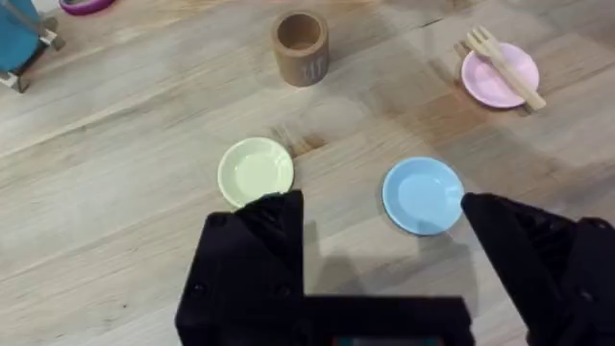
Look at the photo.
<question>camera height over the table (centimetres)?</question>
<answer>35.5 centimeters</answer>
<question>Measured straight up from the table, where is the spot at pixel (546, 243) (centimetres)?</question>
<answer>24.8 centimeters</answer>
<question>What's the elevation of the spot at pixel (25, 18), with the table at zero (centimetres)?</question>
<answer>4.6 centimeters</answer>
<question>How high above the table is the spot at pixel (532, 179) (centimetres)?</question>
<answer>0.0 centimeters</answer>
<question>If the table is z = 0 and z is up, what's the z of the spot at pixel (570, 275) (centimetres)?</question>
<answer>26.1 centimeters</answer>
